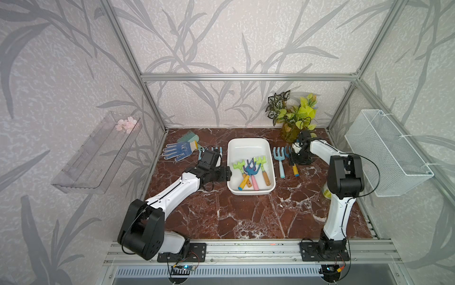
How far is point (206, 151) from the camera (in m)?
0.69
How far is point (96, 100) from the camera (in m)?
0.69
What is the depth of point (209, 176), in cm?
66.8
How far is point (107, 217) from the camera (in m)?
0.76
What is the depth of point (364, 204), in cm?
93.7
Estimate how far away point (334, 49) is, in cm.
87.4
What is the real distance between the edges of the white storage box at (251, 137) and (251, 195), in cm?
34.7
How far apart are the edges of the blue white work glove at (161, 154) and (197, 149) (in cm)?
22.5
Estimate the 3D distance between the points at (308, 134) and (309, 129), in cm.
10.2
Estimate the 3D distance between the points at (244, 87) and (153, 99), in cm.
56.2
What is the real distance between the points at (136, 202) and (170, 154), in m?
0.66
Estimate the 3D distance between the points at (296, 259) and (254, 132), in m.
0.74
